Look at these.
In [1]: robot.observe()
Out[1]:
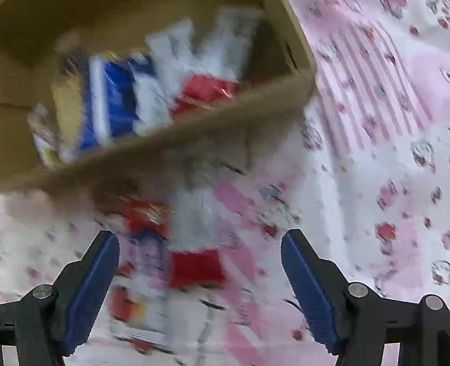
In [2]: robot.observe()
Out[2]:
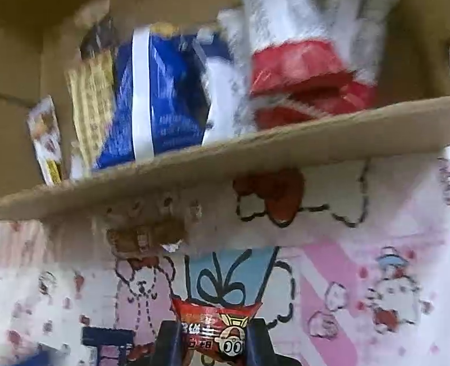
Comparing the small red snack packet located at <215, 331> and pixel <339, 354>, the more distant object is pixel <339, 354>.
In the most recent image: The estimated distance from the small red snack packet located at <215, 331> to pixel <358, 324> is 71 mm.
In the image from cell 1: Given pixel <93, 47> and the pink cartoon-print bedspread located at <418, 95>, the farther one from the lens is pixel <93, 47>.
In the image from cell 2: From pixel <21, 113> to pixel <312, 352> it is 263 mm.
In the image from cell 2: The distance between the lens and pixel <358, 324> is 142 mm.
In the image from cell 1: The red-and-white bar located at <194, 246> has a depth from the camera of 203 mm.
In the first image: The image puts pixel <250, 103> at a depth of 131 mm.
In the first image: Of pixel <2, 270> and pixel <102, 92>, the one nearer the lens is pixel <102, 92>.
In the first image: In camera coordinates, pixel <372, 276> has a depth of 161 mm.
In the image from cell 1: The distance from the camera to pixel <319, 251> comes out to 175 mm.
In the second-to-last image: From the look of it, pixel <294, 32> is 116 mm from the camera.
